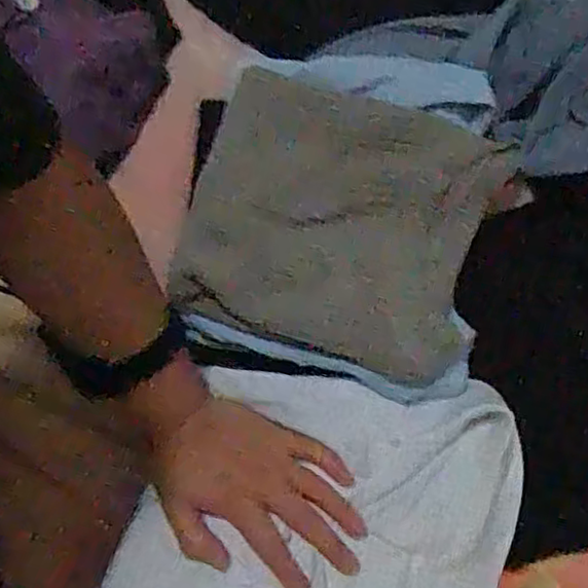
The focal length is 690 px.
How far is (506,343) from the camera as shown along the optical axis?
52.3 cm

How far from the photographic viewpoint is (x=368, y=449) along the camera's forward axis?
0.498 meters

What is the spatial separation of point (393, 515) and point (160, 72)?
1.356ft

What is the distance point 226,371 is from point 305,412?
6.9cm

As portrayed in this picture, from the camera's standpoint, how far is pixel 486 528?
47.7 cm

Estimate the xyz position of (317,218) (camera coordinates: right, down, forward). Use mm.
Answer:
(19, -55, 516)

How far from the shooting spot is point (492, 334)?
0.522m

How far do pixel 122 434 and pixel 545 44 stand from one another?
45.4 cm

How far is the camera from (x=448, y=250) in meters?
0.526

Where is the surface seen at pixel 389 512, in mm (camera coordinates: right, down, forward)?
(69, 158, 483)

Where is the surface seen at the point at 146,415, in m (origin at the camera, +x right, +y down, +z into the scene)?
(-0.109, 0.093, 0.526)

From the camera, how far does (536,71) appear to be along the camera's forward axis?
55.7cm

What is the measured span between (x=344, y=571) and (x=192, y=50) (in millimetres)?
441

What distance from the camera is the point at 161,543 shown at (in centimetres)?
48.6

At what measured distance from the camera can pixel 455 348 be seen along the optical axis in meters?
0.514

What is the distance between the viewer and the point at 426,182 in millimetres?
522

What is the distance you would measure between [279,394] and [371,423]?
73 millimetres

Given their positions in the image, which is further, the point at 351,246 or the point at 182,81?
the point at 182,81

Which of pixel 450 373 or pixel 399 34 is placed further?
pixel 399 34

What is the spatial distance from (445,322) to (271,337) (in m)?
0.132

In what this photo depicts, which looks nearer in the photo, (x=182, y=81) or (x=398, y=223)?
(x=398, y=223)
